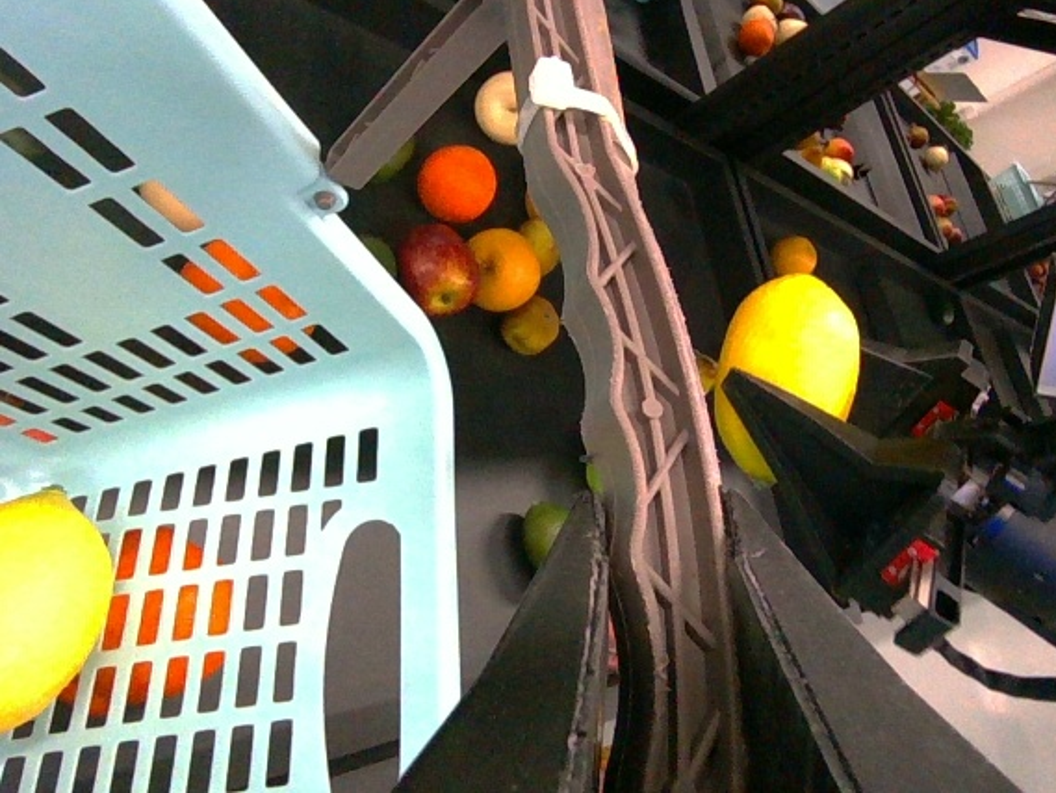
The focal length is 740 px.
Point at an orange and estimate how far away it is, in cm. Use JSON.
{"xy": [455, 181], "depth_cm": 72.2}
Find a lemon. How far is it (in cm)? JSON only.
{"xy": [51, 649], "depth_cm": 26.3}
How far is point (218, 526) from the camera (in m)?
0.291
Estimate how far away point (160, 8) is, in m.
0.180
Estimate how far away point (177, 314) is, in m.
0.263
